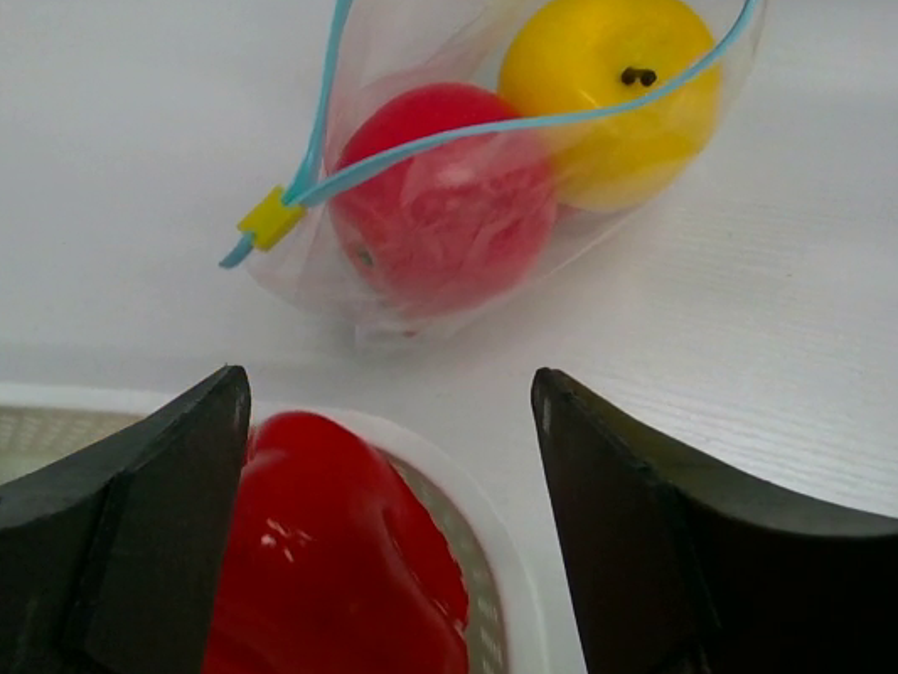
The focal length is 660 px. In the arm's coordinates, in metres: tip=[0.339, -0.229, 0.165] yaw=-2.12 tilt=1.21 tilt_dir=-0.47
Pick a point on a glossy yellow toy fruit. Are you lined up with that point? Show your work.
Glossy yellow toy fruit: pixel (607, 41)
Spot straight below the gripper: (464, 461)
Gap right in the picture ≈ 0.062 m
Gap up in the picture ≈ 0.130 m
Picture right, in the arm's axes = (cos(yaw), sin(yaw)) = (cos(-2.12), sin(-2.12)) = (-0.522, -0.853)
Picture up, in the arm's axes = (-sin(yaw), cos(yaw)) = (0.853, -0.522)
Move = gap right × picture right + gap up × picture up = 0.062 × (-0.522, -0.853) + 0.130 × (0.853, -0.522) = (0.079, -0.121) m
New position = tip + move = (0.339, -0.229) + (0.079, -0.121) = (0.418, -0.350) m
Distance to move = √(0.079² + (-0.121)²) = 0.145 m
Lined up (within 0.02 m)? 0.145 ≥ 0.02, so no
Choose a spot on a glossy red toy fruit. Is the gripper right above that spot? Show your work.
Glossy red toy fruit: pixel (445, 230)
Spot straight below the gripper: (464, 461)
Gap right in the picture ≈ 0.007 m (measured in the arm's xy plane; from this camera angle, the point appears left of the landing spot)
Gap up in the picture ≈ 0.058 m
Picture right, in the arm's axes = (cos(yaw), sin(yaw)) = (cos(-2.12), sin(-2.12)) = (-0.522, -0.853)
Picture up, in the arm's axes = (-sin(yaw), cos(yaw)) = (0.853, -0.522)
Move = gap right × picture right + gap up × picture up = 0.007 × (-0.522, -0.853) + 0.058 × (0.853, -0.522) = (0.046, -0.036) m
New position = tip + move = (0.339, -0.229) + (0.046, -0.036) = (0.385, -0.265) m
Distance to move = √(0.046² + (-0.036)²) = 0.058 m
Lined up (within 0.02 m)? 0.058 ≥ 0.02, so no
